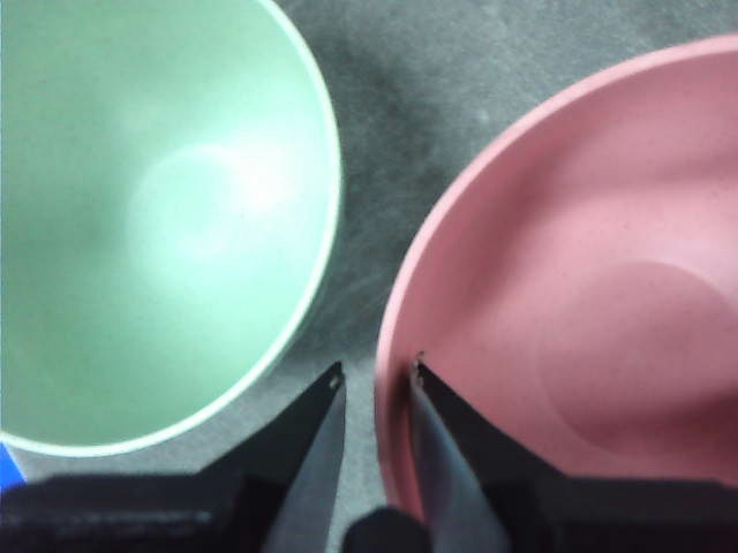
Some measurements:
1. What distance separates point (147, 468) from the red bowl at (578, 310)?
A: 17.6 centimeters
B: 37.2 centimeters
A
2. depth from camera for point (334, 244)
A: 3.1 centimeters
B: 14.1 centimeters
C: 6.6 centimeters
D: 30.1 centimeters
B
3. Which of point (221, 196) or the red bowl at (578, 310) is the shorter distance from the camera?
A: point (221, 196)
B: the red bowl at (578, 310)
B
